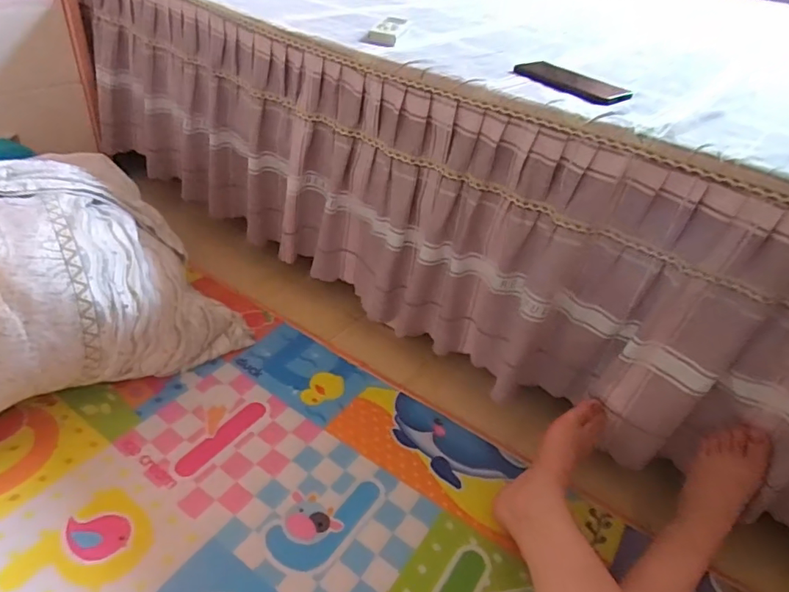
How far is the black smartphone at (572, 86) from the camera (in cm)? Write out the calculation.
Opposite edges: (516, 65), (623, 101)
Actual span across the view ≈ 16.2 cm
Span in the image = √((623 − 516)² + (101 − 65)²) = 113 px
Focal length ≈ 520 px
Depth = focal length × actual span / span in the image = 520 × 16.2 / 113 = 74.5 cm
